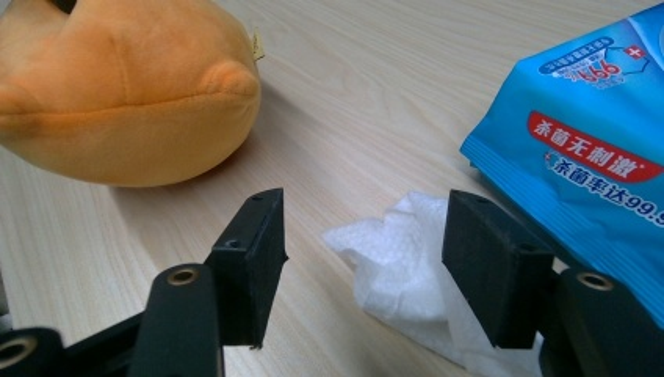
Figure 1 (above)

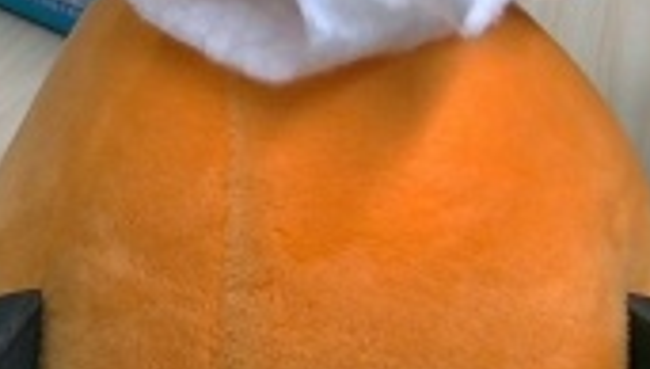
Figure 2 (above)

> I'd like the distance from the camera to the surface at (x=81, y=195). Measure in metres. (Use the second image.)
The camera sees the surface at (x=81, y=195) at a depth of 0.084 m.
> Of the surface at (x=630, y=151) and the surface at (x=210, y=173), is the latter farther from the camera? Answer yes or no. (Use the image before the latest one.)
Yes.
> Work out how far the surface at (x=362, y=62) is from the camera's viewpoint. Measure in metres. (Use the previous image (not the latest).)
The surface at (x=362, y=62) lies at roughly 0.275 m from the camera.
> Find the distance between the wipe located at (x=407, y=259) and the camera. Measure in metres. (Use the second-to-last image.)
In camera coordinates, the wipe located at (x=407, y=259) has a depth of 0.140 m.
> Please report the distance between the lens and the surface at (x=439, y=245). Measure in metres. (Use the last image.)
In camera coordinates, the surface at (x=439, y=245) has a depth of 0.078 m.
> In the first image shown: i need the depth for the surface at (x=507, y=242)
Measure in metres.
The camera is separated from the surface at (x=507, y=242) by 0.072 m.
